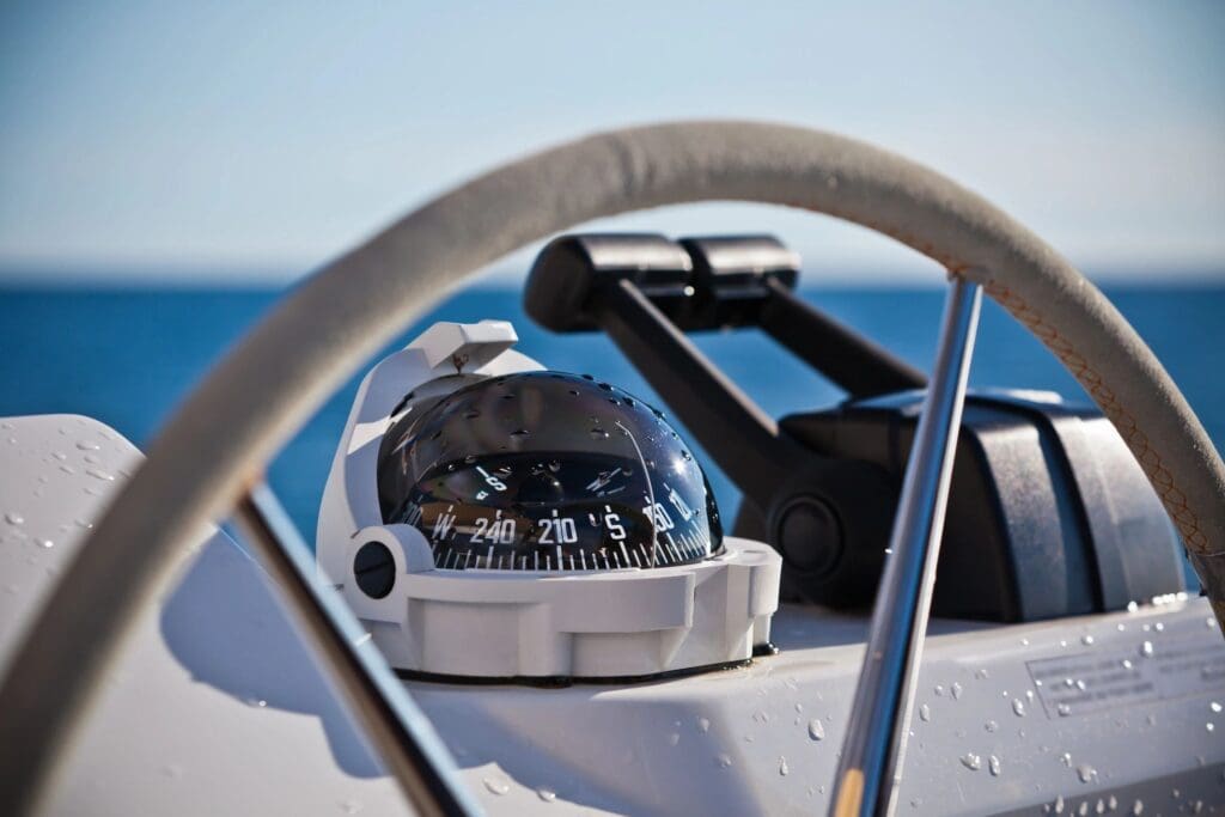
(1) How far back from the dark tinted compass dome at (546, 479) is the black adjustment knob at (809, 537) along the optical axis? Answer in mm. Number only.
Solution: 175
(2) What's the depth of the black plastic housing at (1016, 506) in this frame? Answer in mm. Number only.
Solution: 974
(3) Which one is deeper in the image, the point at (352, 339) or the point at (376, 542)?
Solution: point at (376, 542)
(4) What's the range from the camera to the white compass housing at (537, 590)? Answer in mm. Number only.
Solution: 785
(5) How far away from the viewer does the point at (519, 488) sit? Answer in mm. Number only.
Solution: 810
